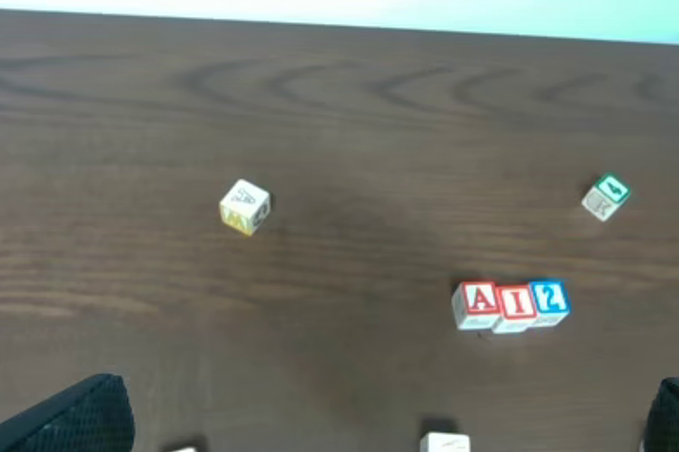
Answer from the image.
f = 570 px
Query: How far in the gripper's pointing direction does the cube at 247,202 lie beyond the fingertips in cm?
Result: 35.2 cm
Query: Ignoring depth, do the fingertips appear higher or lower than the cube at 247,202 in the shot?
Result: lower
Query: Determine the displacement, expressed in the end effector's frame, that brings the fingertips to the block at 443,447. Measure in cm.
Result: 4.1 cm to the right; 25.0 cm down; 20.6 cm forward
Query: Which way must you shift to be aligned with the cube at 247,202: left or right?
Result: left
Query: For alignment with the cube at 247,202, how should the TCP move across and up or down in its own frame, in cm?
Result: 11.4 cm to the left; 13.2 cm down
